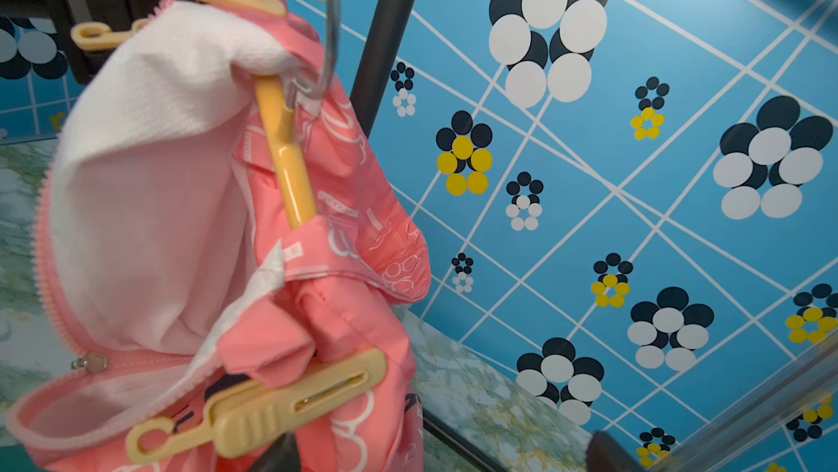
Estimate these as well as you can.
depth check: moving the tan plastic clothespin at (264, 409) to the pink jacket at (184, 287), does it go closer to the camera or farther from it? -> farther
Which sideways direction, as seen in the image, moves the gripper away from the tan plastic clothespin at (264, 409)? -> right
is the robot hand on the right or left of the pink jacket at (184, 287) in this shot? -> right
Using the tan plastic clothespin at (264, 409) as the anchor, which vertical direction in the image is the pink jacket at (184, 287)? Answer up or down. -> up
